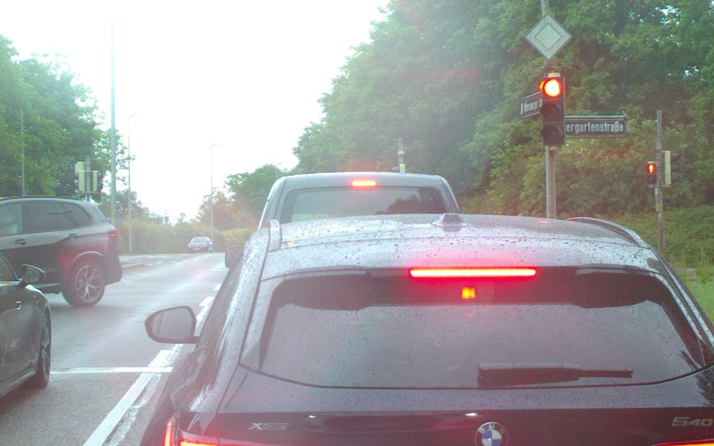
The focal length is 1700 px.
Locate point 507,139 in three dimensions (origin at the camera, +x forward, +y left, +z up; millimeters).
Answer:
(58521, -5194, 2859)

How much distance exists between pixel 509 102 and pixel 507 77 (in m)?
4.81

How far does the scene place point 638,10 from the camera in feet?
201

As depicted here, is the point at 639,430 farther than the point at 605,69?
No

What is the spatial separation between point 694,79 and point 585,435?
54734 mm

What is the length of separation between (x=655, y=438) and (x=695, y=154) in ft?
156

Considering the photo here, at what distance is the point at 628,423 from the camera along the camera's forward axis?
4.16 m

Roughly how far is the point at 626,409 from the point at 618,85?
54241mm

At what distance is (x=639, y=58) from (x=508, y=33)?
19.1 ft

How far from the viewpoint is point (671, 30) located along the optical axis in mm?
58283

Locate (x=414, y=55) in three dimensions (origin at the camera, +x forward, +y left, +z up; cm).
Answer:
(7091, -241, 695)

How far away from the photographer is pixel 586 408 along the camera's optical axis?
4194mm

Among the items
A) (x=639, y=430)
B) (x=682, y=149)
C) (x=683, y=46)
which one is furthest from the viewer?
(x=683, y=46)

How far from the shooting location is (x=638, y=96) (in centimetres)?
5860

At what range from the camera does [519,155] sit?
55920 mm

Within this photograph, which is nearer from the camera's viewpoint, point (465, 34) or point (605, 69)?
point (605, 69)

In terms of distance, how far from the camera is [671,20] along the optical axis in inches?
2459

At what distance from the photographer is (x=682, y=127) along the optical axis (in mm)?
51239

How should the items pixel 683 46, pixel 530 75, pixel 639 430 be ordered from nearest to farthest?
pixel 639 430 → pixel 683 46 → pixel 530 75

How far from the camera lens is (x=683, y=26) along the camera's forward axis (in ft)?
204

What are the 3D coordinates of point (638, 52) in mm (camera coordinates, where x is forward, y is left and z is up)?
(56989, -9407, 5654)

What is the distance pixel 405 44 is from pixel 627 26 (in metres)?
14.4
